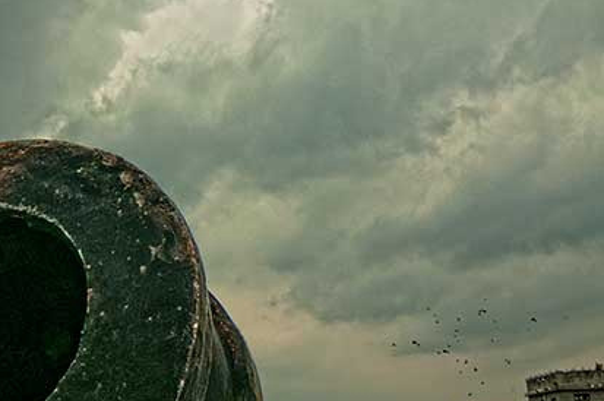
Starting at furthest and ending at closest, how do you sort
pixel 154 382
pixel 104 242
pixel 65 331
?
1. pixel 65 331
2. pixel 104 242
3. pixel 154 382

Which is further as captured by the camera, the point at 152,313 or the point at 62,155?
the point at 62,155

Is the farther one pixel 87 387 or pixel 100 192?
pixel 100 192

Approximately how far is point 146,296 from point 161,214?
0.80ft

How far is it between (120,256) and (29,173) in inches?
16.1

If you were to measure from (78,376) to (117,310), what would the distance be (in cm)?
17

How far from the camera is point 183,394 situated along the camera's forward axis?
4.06 ft

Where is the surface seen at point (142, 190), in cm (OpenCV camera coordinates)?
(-41, -2, 160)

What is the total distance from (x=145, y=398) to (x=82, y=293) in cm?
59

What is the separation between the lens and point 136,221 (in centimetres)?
152

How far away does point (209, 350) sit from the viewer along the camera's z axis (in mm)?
1433

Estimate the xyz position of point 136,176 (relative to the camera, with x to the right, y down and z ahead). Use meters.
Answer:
(-0.44, -0.06, 1.65)

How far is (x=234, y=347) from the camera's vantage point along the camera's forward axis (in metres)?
1.93

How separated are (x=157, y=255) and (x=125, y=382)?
32 cm

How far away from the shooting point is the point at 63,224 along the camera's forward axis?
154 centimetres

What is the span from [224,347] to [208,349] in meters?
0.53

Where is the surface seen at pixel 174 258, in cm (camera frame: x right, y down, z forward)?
(-30, 14, 146)

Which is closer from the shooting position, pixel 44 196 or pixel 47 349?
pixel 44 196

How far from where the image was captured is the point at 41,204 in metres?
1.57

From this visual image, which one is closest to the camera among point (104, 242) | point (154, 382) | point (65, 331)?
point (154, 382)

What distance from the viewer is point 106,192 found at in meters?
1.58

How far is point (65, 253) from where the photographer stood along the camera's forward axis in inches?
64.9

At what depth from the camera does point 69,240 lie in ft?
4.99
